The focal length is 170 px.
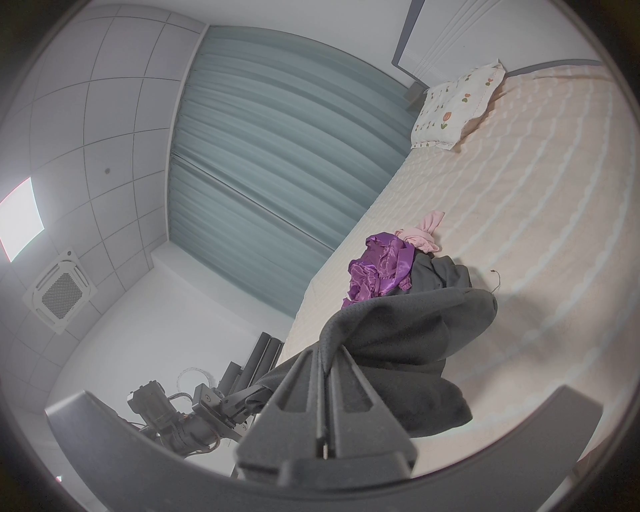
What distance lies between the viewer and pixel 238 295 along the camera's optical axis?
8.840 feet

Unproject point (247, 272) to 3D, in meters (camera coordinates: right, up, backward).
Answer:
(-1.101, -0.253, -2.540)

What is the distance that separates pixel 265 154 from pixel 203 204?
46.32 inches

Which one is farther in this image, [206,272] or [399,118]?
[206,272]

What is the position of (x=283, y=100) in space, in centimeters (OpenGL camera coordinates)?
(-32.1, 139.8, -120.1)

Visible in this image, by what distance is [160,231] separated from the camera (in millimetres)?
2306

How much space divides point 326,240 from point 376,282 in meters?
1.499

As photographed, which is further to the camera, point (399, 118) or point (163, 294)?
point (163, 294)

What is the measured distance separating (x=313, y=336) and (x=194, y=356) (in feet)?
7.984

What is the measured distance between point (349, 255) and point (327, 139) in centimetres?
106.3

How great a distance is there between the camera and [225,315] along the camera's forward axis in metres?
2.545

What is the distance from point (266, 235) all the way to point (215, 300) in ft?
4.705

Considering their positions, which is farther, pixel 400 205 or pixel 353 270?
pixel 400 205

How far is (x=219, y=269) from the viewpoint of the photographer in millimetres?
2656

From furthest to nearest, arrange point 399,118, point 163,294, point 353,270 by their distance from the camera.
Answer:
point 163,294
point 399,118
point 353,270

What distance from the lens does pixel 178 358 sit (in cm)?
185.7

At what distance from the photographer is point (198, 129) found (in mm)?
1446

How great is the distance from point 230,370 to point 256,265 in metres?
1.528

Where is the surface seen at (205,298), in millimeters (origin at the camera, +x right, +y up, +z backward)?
(-1838, -679, -2441)

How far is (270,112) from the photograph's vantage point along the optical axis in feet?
4.202

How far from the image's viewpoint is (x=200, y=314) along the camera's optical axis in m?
2.452

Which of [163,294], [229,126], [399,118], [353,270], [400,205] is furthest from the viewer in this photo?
[163,294]

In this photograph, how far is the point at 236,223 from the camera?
6.786 ft
